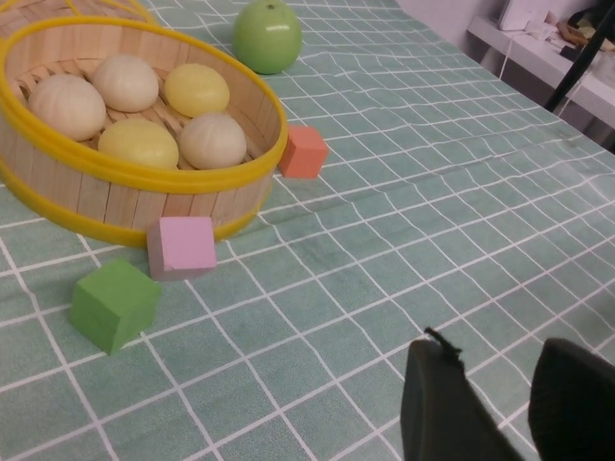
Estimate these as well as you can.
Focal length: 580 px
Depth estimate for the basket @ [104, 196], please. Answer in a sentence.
From the lens, the basket @ [104, 196] is about 0.376 m away.
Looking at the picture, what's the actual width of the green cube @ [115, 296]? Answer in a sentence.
The green cube @ [115, 296] is approximately 0.049 m in width.
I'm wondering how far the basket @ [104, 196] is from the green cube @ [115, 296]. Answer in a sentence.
The segment joining the green cube @ [115, 296] and the basket @ [104, 196] has a length of 0.083 m.
